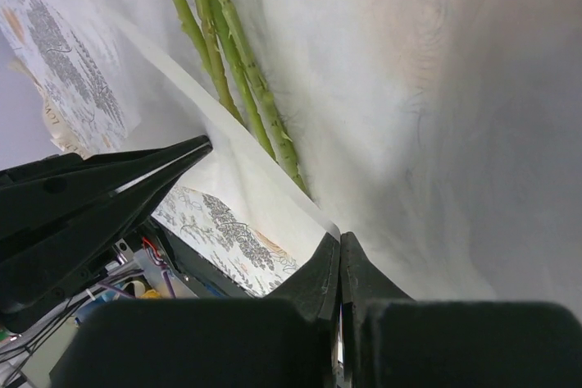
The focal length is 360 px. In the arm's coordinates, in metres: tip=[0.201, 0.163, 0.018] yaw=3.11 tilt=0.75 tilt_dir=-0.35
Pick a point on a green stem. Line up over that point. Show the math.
Green stem: at (232, 57)
Going straight down, the gripper lands at: (363, 220)
Error right in the picture ≈ -0.071 m
Error up in the picture ≈ 0.059 m
Picture right, in the arm's axes = (cos(yaw), sin(yaw)) = (cos(3.11), sin(3.11)) = (-1.000, 0.032)
Picture up, in the arm's axes = (-sin(yaw), cos(yaw)) = (-0.032, -1.000)
Move = error right * picture right + error up * picture up = -0.071 * (-1.000, 0.032) + 0.059 * (-0.032, -1.000) = (0.069, -0.061) m
Target = tip + move = (0.201, 0.163) + (0.069, -0.061) = (0.270, 0.102) m
Distance to move = sqrt(0.069^2 + (-0.061)^2) = 0.092 m
Lined up to begin with (within 0.02 m)? 0.092 >= 0.02, so no
